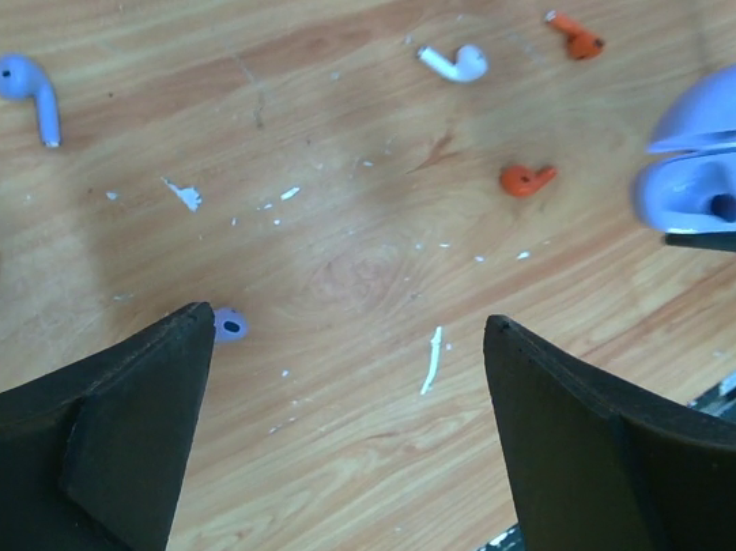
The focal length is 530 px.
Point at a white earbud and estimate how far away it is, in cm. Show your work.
Location: (470, 67)
Opposite edges: (426, 65), (487, 63)
Span in the image = √((487 − 426)² + (65 − 63)²) = 61 px
Physical span ≈ 2.8 cm
Distance from the camera = focal length × physical span ÷ span in the image = 530 × 2.8 ÷ 61 = 24.3 cm
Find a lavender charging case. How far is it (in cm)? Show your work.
Location: (714, 188)
Opposite edges: (703, 79), (703, 231)
Span in the image = 231 − 79 = 152 px
Physical span ≈ 3.8 cm
Distance from the camera = focal length × physical span ÷ span in the image = 530 × 3.8 ÷ 152 = 13.2 cm
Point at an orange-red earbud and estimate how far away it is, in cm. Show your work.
Location: (585, 45)
Opposite edges: (545, 20), (598, 55)
Span in the image = √((598 − 545)² + (55 − 20)²) = 64 px
Physical span ≈ 3.1 cm
Distance from the camera = focal length × physical span ÷ span in the image = 530 × 3.1 ÷ 64 = 25.7 cm
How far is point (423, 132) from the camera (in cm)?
24.6
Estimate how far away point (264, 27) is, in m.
0.217
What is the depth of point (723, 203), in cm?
13.3
